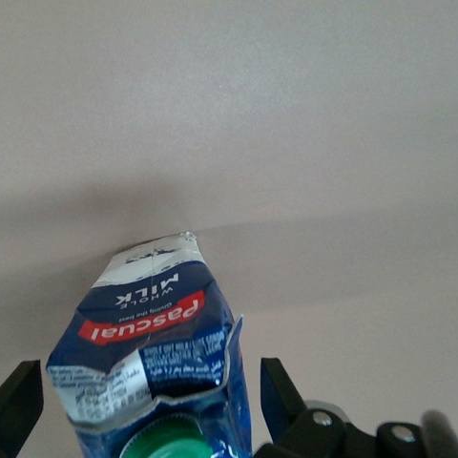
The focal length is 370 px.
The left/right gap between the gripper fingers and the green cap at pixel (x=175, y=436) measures 10 mm to the right.
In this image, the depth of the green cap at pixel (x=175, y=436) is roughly 123 mm.
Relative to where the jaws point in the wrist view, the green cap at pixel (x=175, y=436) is 4 mm down.
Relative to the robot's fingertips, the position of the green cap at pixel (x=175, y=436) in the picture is lower.
